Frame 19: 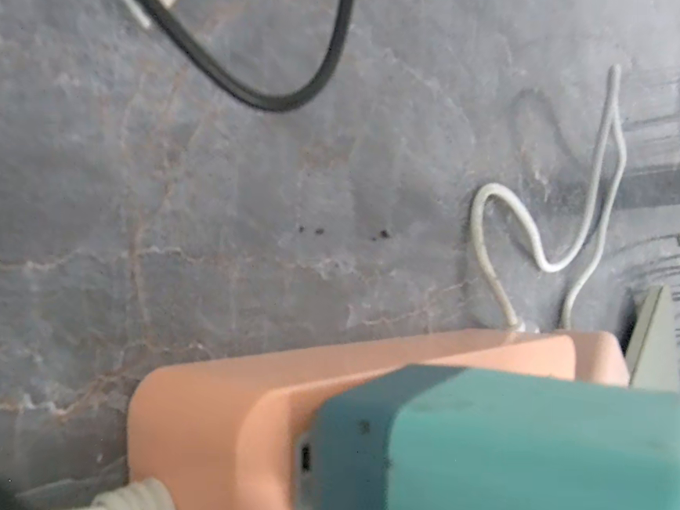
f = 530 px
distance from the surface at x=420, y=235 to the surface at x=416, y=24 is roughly 5.8 centimetres
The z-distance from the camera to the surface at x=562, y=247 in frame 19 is 29.3 centimetres.
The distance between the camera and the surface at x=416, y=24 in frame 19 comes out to 18.0 centimetres.
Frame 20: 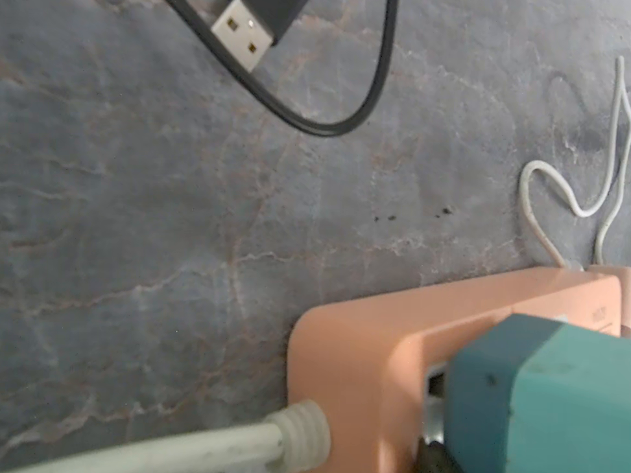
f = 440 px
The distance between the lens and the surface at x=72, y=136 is 7.4 centimetres.
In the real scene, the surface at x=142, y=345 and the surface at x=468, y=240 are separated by 11.6 centimetres, point to point.
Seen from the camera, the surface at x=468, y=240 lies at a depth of 15.8 centimetres.
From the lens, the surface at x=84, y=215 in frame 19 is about 8.7 centimetres away.
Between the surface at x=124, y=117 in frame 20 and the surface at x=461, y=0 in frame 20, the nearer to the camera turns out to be the surface at x=124, y=117 in frame 20.
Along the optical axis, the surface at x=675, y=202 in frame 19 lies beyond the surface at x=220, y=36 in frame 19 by 38.2 centimetres.
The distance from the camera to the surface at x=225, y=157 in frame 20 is 9.2 centimetres.
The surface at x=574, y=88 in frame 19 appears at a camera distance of 29.6 centimetres.
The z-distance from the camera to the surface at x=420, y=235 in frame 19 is 18.4 centimetres.
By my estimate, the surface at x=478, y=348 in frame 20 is 9.0 centimetres from the camera.
